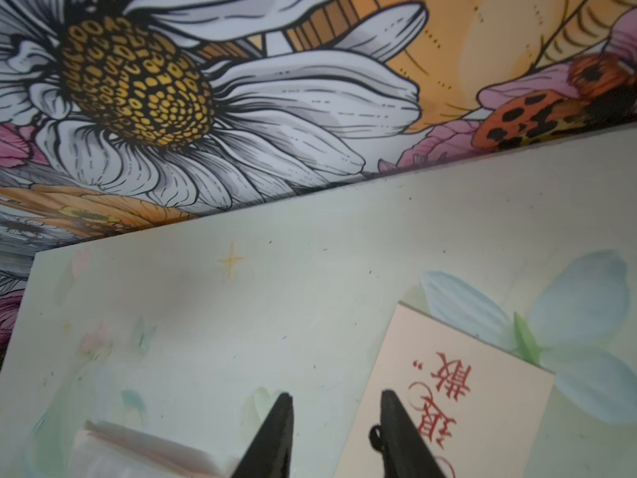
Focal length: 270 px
**Question:** Quick one: depth of pixel (100,452)?
**Answer:** 308 millimeters

**Question:** Judging by depth only, is pixel (101,281) nearer to the viewer than pixel (153,349)? Yes or no?
**Answer:** no

**Question:** I want to know how far pixel (63,238) is from the camera.
**Answer:** 473 millimeters

**Question:** Estimate the true distance between pixel (90,317) and pixel (100,452).
**Answer:** 163 millimeters

